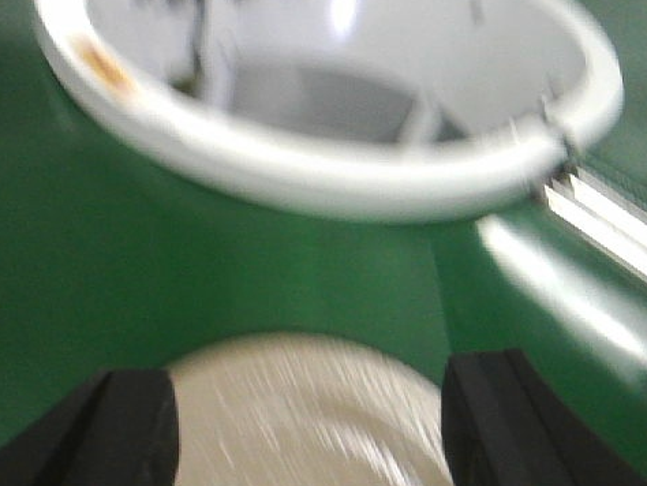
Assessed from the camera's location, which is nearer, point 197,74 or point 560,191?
point 560,191

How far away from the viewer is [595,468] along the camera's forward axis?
8.7cm

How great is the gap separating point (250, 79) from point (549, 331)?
2.101 feet

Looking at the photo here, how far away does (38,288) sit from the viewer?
420 mm

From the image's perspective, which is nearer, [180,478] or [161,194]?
[180,478]

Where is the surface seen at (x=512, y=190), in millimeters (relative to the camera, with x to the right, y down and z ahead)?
(159, -44, 568)

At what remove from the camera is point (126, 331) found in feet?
1.348

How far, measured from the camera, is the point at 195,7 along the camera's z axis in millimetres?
860

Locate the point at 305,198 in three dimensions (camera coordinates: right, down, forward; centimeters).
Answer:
(-1.4, -3.3, 50.3)

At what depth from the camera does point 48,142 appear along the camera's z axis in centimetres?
51.2

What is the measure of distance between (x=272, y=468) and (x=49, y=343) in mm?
155

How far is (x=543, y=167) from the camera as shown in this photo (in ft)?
1.937

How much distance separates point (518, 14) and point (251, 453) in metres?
0.729

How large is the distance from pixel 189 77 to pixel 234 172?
0.493 meters

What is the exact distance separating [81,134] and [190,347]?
8.56 inches

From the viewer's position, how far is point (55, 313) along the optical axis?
40.9cm

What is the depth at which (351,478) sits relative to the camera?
0.348 meters

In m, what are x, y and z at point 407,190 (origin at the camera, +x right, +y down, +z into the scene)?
(0.064, -0.040, 0.512)

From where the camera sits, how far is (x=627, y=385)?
47.3 cm

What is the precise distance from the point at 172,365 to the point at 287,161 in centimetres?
17.7

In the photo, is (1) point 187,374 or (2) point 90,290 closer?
(1) point 187,374

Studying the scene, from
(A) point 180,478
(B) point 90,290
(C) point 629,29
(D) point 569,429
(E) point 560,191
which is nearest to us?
(D) point 569,429

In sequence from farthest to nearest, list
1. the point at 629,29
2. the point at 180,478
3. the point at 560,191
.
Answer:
the point at 629,29 > the point at 560,191 > the point at 180,478
